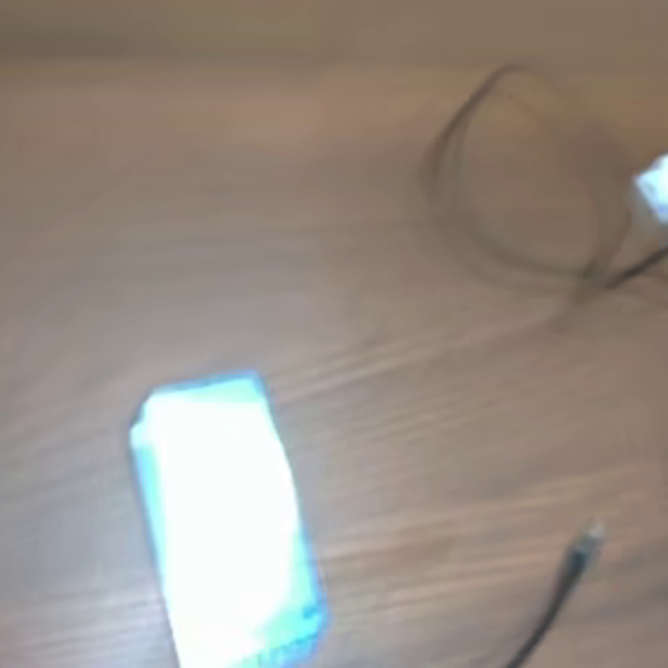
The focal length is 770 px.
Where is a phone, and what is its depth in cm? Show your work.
Position in the image: (240, 583)
Edges: (155, 547), (297, 511)
Apparent size = √((297 − 155)² + (547 − 511)²) = 146 px
Physical size ≈ 8.6 cm
Distance from the camera = focal length × physical size ÷ apparent size = 770 × 8.6 ÷ 146 = 45.4 cm
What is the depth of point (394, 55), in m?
0.670
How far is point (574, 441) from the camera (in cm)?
55.6
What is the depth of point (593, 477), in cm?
54.5
